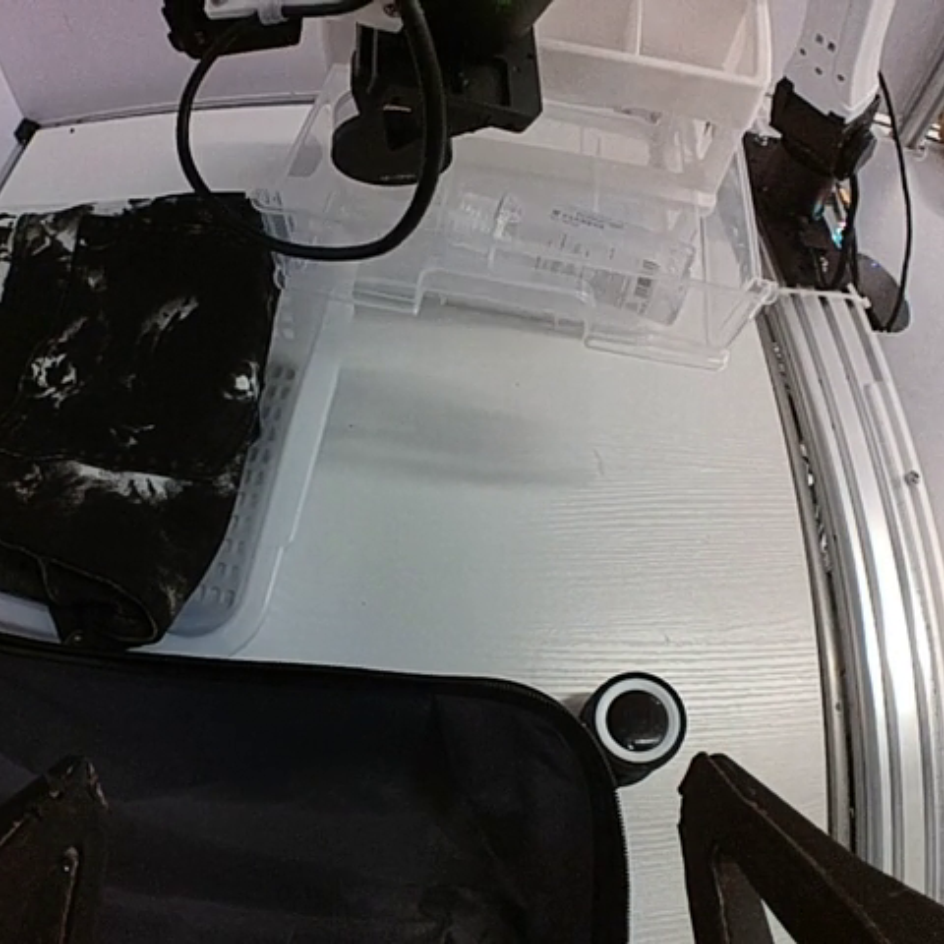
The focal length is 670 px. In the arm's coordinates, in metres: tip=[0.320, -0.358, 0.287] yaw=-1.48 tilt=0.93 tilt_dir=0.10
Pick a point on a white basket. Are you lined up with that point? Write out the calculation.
White basket: pixel (227, 608)
Spot straight below the gripper: (405, 794)
Offset right in the picture: about -0.077 m
Offset up in the picture: about 0.078 m
Picture right, in the arm's axes = (cos(yaw), sin(yaw)) = (cos(-1.48), sin(-1.48)) = (0.091, -0.996)
Picture up, in the arm's axes = (-sin(yaw), cos(yaw)) = (0.996, 0.091)
Move = offset right * picture right + offset up * picture up = -0.077 * (0.091, -0.996) + 0.078 * (0.996, 0.091) = (0.071, 0.084) m
New position = tip + move = (0.320, -0.358) + (0.071, 0.084) = (0.391, -0.274) m
Distance to move = sqrt(0.071^2 + 0.084^2) = 0.110 m
Lined up (within 0.02 m)? 0.110 >= 0.02, so no
